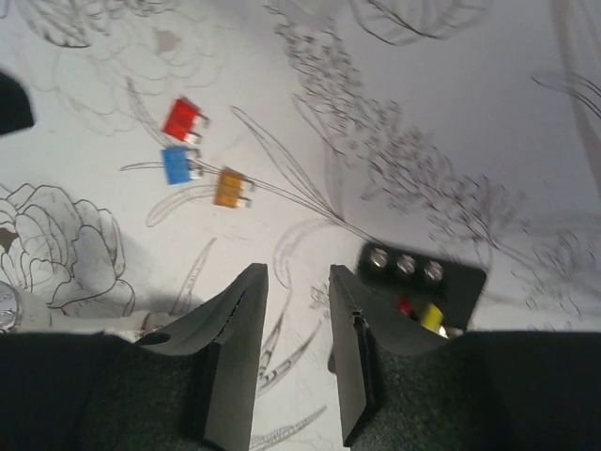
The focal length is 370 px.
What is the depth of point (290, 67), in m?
0.18
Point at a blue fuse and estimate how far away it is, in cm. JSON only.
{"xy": [180, 171], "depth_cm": 19.8}
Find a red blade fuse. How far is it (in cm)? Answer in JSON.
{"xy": [186, 115], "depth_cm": 19.0}
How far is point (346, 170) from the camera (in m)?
0.19
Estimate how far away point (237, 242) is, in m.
0.21
